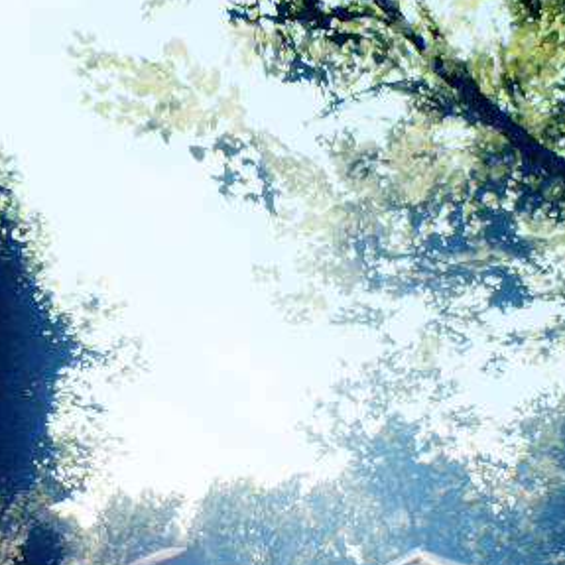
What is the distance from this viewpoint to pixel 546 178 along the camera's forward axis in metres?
3.30

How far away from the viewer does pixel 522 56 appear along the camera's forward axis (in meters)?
4.14

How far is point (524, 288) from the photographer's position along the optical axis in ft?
10.5

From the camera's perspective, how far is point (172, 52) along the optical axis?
12.4 feet

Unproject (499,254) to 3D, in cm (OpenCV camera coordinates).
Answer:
(116, -12, 346)

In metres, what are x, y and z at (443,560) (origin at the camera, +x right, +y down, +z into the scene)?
(5.13, 8.79, 18.64)

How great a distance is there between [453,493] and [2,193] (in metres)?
41.0

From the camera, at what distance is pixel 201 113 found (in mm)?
4096

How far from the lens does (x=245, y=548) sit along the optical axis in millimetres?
69918

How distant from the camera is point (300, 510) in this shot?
70839mm

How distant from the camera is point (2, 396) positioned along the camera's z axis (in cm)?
4350

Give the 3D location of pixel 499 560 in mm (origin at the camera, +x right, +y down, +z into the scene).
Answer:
(26520, 33883, 71832)

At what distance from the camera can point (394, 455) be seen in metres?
46.4
